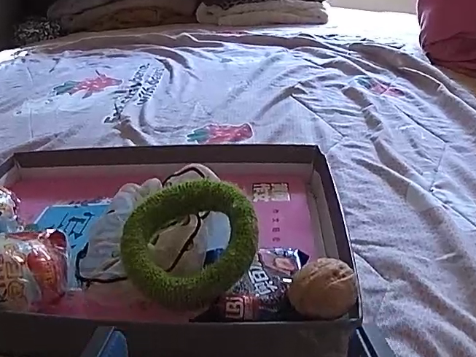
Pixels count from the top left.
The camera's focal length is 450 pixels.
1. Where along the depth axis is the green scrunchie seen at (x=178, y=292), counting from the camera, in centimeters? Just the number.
21.3
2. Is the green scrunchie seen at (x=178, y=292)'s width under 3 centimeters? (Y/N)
N
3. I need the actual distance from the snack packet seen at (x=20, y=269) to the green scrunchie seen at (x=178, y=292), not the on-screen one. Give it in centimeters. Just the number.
9.1
